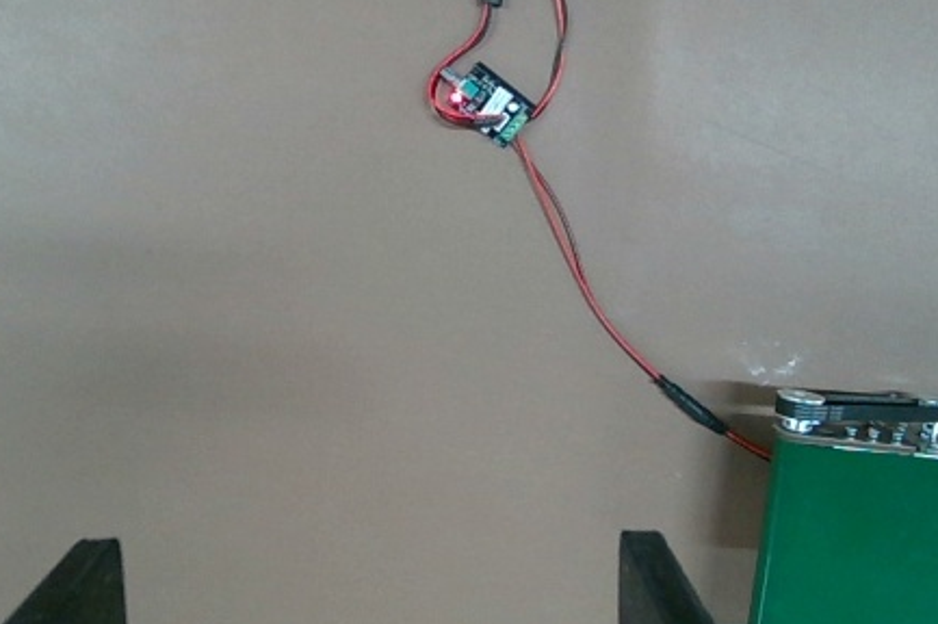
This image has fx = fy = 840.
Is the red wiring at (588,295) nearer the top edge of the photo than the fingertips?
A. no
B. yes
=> B
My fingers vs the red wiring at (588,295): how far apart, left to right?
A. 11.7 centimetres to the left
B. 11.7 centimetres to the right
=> B
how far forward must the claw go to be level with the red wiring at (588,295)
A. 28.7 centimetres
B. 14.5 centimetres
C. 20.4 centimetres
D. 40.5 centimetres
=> D
